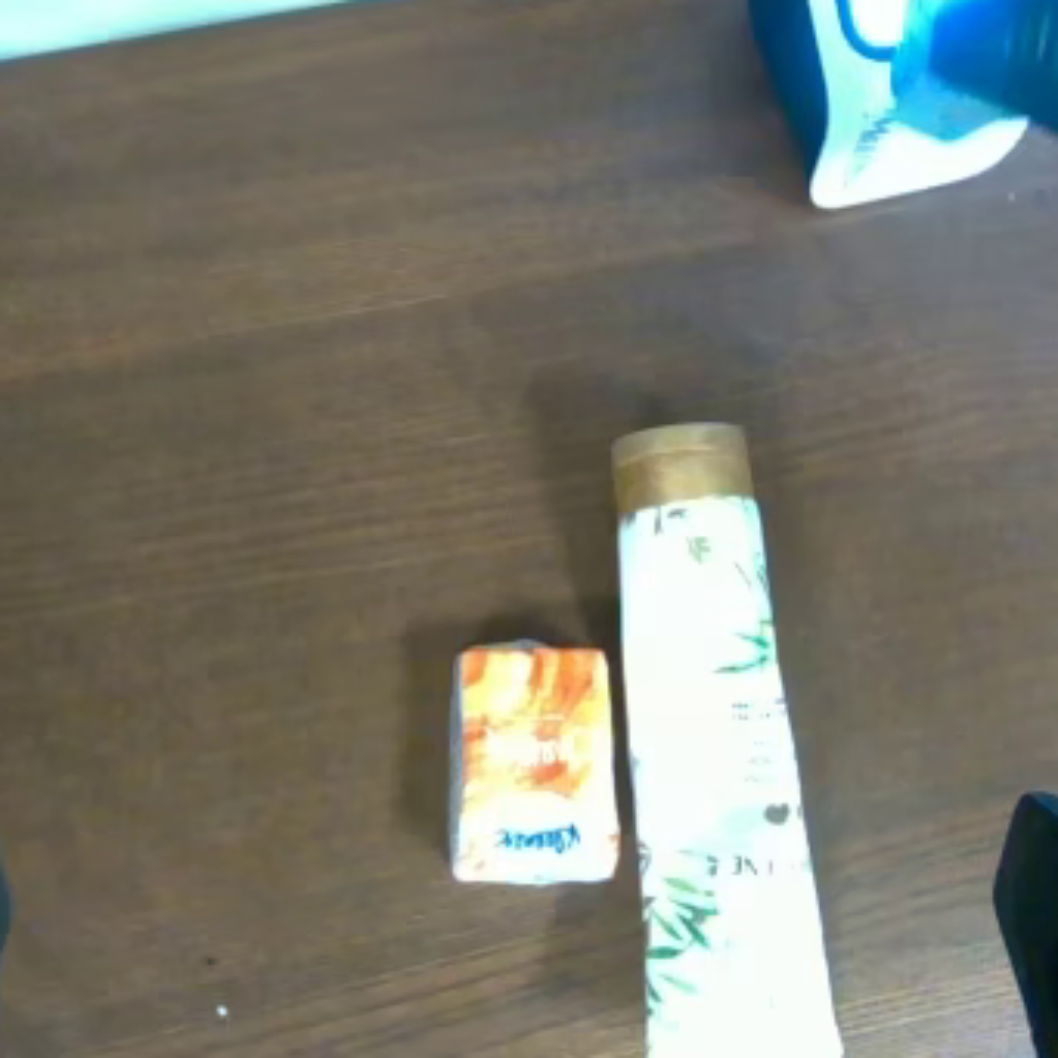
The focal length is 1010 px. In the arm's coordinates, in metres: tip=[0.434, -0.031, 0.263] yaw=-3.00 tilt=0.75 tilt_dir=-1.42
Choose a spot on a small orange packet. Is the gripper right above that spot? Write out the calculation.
Small orange packet: pixel (538, 829)
Spot straight below the gripper: (505, 818)
Error right in the image ≈ 0.011 m
Error up in the image ≈ -0.003 m
Image right, in the arm's axes = (cos(yaw), sin(yaw)) = (cos(-3.00), sin(-3.00)) = (-0.990, -0.141)
Image up, in the arm's axes = (-sin(yaw), cos(yaw)) = (0.141, -0.990)
Move = error right × image right + error up × image up = 0.011 × (-0.990, -0.141) + (-0.003) × (0.141, -0.990) = (-0.011, 0.001) m
New position = tip + move = (0.434, -0.031) + (-0.011, 0.001) = (0.423, -0.030) m
Distance to move = √((-0.011)² + 0.001²) = 0.011 m
Lined up (within 0.02 m)? 0.011 < 0.02, so yes
